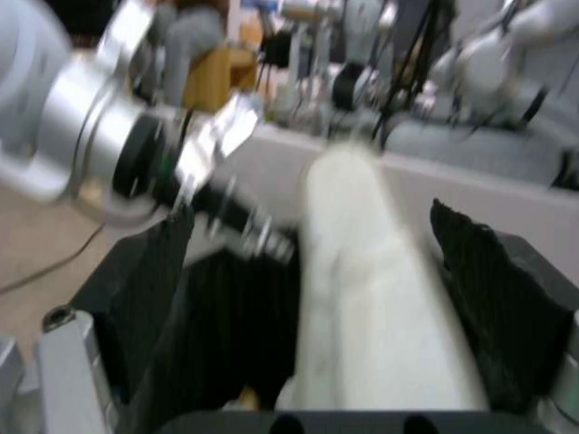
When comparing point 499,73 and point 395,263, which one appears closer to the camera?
point 395,263

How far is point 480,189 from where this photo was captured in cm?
47.8

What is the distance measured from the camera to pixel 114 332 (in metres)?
0.07

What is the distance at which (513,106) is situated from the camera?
2.550ft

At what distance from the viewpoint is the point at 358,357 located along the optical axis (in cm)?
17.9

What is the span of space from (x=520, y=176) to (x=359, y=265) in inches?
35.56

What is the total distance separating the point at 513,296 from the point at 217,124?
0.24m

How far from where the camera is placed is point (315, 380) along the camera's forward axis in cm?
20.0

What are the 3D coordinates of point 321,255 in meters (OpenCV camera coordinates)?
(0.026, 0.023, 0.241)

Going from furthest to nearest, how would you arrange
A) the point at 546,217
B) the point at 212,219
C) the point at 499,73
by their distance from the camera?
1. the point at 499,73
2. the point at 546,217
3. the point at 212,219

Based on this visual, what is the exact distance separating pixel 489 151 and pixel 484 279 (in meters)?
0.93

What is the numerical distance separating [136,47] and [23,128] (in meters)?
0.10

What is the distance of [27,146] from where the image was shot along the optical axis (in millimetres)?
226

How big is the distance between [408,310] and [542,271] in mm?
110

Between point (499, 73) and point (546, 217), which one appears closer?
point (546, 217)

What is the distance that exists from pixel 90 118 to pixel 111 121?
1.4 cm

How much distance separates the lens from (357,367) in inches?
6.94

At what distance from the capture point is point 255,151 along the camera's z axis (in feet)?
1.77

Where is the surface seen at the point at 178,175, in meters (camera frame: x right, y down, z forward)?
(-0.094, -0.026, 0.252)

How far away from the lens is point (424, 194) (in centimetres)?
50.0

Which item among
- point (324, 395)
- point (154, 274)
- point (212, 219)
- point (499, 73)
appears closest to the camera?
point (154, 274)

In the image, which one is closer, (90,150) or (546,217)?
(90,150)

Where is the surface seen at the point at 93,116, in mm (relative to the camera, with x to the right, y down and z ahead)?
(-151, -58, 228)
